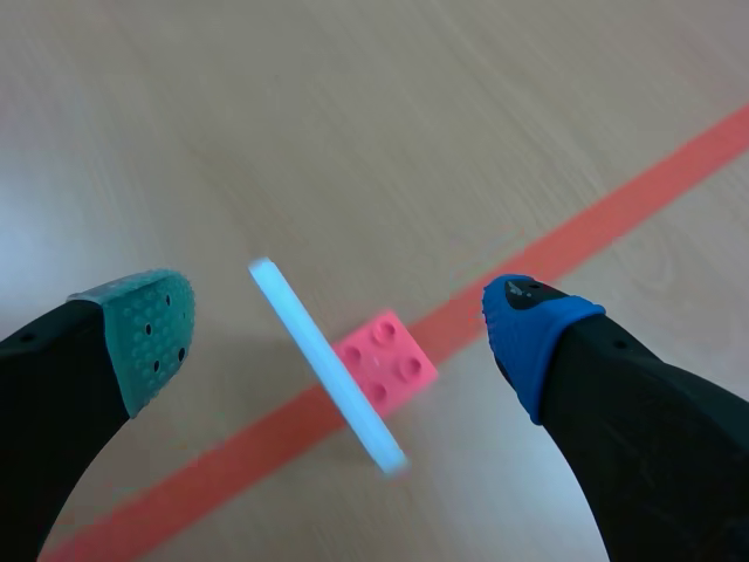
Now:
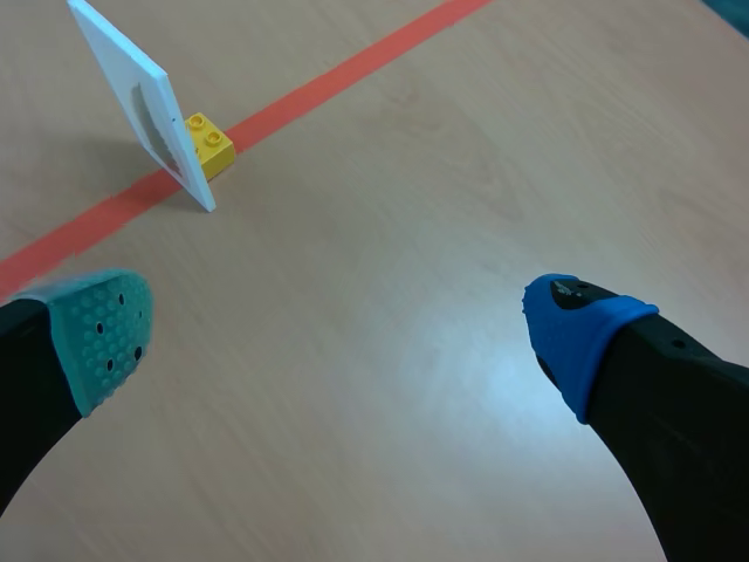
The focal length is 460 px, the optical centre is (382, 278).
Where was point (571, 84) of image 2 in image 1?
out of view
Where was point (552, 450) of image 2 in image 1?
out of view
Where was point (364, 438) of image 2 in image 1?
out of view
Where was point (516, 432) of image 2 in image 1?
out of view
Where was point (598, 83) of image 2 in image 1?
out of view
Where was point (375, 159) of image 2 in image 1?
hidden
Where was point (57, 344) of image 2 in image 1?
on the gripper
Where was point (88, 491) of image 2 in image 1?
out of view
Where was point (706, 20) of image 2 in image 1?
out of view
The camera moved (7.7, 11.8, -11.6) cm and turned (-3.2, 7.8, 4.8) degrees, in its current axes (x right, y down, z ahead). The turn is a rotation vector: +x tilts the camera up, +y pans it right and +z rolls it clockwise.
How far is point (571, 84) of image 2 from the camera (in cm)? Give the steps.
Same point in image 1: out of view, so can't triangulate
Depth by eye ≈ 35.1 cm
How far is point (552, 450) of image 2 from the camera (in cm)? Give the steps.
Same point in image 1: out of view, so can't triangulate
Depth by eye ≈ 26.5 cm
